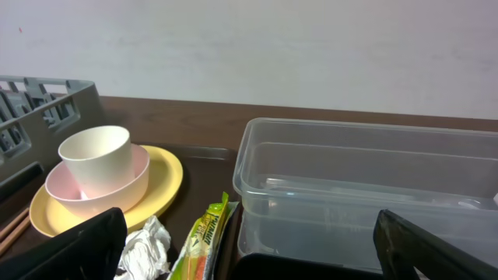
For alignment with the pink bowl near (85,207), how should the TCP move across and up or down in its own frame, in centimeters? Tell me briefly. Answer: Move 18.4 centimeters to the left and 11.8 centimeters down.
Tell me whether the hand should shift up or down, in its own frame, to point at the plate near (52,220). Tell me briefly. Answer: The gripper should go down.
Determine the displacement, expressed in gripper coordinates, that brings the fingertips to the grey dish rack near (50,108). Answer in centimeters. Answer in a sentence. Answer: It's 30.5 centimeters to the left, 4.6 centimeters down and 29.7 centimeters forward in the gripper's frame.
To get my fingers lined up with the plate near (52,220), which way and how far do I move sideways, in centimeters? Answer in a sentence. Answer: Measured sideways from the fingers, the position of the plate near (52,220) is 23.5 centimeters to the left.
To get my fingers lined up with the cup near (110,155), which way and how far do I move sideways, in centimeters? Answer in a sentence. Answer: Measured sideways from the fingers, the position of the cup near (110,155) is 14.9 centimeters to the left.
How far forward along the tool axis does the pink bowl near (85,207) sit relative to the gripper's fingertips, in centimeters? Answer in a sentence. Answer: Projected onto the approach axis, the distance from the fingertips to the pink bowl near (85,207) comes to 15.4 centimeters.
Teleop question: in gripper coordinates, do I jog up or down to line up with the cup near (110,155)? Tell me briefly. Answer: Shift down.
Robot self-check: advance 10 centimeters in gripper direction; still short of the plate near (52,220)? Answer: Yep.
